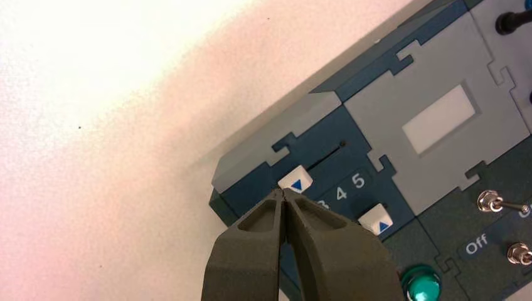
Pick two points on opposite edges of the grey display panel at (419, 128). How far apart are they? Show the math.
Physical size ≈ 10.8 cm
Endpoints: (371, 160), (507, 71)
Size in the image = √((507 − 371)² + (160 − 71)²) = 163 px
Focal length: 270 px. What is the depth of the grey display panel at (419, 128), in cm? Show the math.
Depth = focal length × physical size / size in the image = 270 × 10.8 / 163 = 17.9 cm
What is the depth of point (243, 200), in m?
0.179
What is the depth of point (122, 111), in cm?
24.5
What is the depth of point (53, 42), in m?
0.230
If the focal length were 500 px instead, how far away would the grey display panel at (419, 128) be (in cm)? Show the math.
Depth = focal length × physical size / size in the image = 500 × 10.8 / 163 = 33.1 cm
